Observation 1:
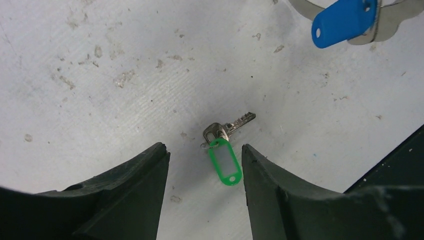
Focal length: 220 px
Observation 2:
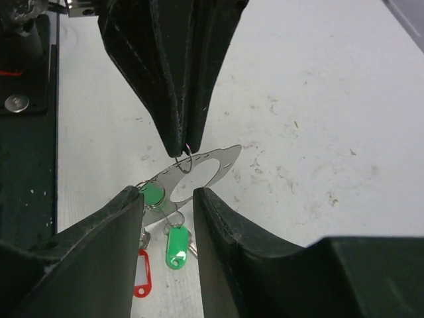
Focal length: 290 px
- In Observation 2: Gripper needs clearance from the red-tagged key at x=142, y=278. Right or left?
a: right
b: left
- a
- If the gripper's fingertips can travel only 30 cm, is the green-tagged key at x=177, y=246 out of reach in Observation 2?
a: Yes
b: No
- b
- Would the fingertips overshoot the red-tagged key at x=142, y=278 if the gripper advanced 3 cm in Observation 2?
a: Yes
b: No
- a
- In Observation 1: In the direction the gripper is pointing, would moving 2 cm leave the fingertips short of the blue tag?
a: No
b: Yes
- b
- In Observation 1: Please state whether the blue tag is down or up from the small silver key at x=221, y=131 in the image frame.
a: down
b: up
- b
